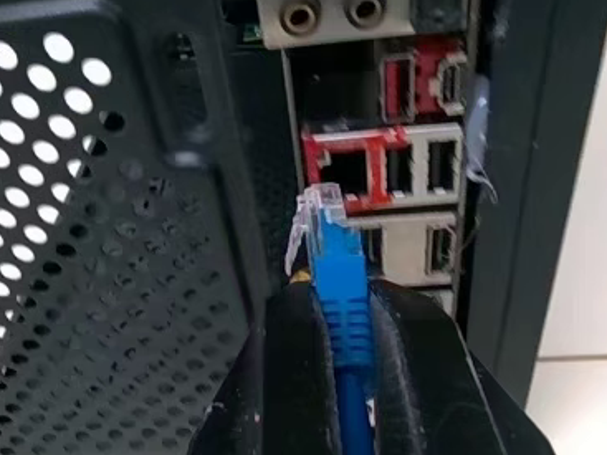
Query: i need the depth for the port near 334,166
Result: Approximately 13.9 centimetres.
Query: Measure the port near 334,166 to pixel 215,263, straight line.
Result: Approximately 3.7 centimetres.
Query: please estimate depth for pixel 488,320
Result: Approximately 16.7 centimetres.
